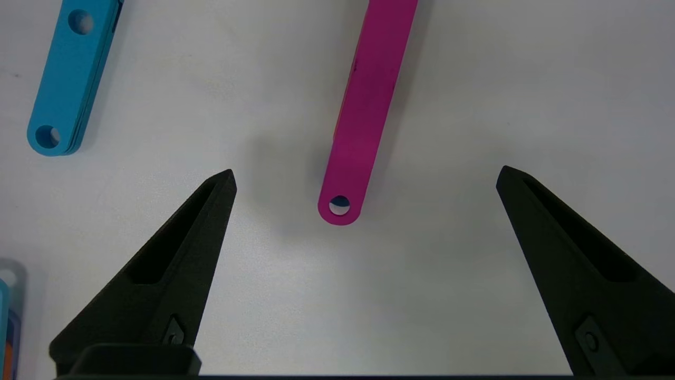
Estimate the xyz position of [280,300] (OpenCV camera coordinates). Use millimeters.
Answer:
(-29, 51, 168)

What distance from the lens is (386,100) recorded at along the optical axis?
14.7cm

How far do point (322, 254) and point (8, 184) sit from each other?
0.146 m

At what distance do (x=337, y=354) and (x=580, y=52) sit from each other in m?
0.187

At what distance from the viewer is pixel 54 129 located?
151 mm

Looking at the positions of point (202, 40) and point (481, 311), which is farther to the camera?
point (481, 311)

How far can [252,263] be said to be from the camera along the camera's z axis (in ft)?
0.539

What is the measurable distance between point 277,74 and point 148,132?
0.063m

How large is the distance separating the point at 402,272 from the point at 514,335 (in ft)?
0.229

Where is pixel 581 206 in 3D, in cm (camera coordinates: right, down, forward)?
(12.0, 0.6, 16.9)

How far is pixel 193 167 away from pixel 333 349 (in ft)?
0.367

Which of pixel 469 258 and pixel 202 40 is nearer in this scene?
pixel 202 40

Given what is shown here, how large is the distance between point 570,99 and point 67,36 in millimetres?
223

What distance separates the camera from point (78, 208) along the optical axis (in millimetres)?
157

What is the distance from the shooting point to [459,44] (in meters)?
0.155

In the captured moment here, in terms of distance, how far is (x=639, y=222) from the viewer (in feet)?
0.565

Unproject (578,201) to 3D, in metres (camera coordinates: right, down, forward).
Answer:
(0.118, 0.004, 0.169)

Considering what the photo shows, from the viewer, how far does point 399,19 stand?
14.1 centimetres

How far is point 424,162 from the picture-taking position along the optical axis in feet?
0.532

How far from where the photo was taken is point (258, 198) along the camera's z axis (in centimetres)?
16.0
